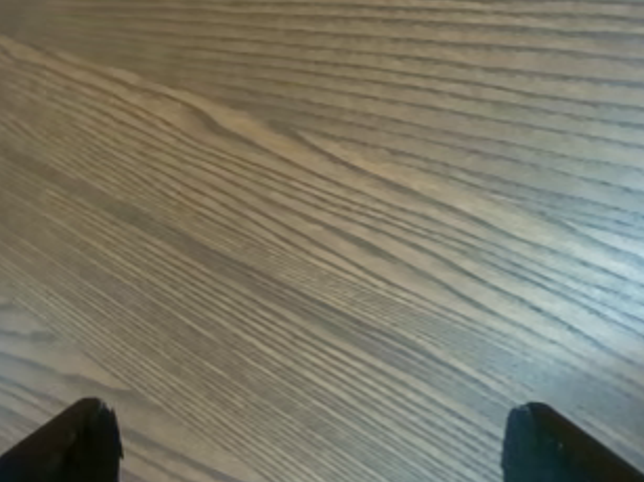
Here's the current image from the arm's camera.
Query: distance from camera to pixel [556, 82] (centimeters)?
Result: 28.1 centimetres
Query: distance from camera to pixel [208, 223] (centimeters)?
Result: 36.3 centimetres
Query: distance from camera to pixel [626, 359] (centimeters)?
Result: 26.0 centimetres
Query: distance from camera to pixel [242, 133] (centimeters)?
Result: 35.8 centimetres
Query: distance from camera to pixel [527, 254] (centimeters)?
Result: 28.1 centimetres
Query: distance from camera to pixel [462, 244] (centimeters)?
Result: 29.4 centimetres
